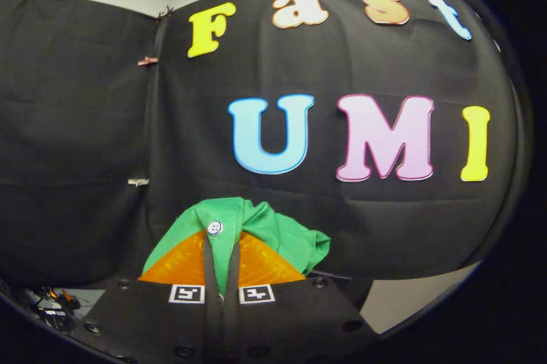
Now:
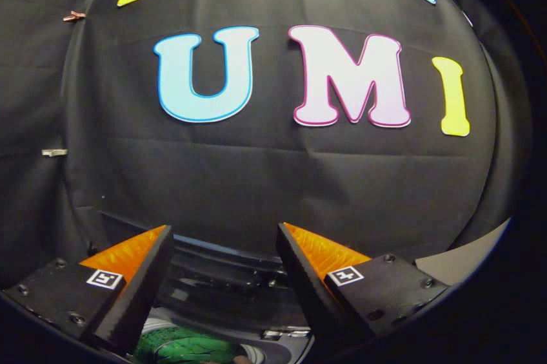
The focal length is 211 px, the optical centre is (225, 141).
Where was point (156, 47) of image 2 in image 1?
[230, 108]
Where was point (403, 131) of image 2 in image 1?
[424, 182]
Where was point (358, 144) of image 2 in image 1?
[385, 194]
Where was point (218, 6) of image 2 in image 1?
[279, 69]
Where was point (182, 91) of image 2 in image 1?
[252, 149]
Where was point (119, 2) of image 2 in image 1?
[188, 53]
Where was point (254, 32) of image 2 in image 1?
[310, 100]
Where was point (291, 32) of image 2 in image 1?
[340, 103]
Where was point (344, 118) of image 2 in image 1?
[375, 175]
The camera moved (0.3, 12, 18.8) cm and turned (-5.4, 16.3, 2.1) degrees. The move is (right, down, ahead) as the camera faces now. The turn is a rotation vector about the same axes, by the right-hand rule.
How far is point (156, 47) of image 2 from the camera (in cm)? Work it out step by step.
In image 1: (230, 108)
Lens distortion: too large to triangulate
Depth ≈ 61.2 cm
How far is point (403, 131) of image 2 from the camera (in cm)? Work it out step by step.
In image 1: (424, 182)
Lens distortion: too large to triangulate
Depth ≈ 43.3 cm
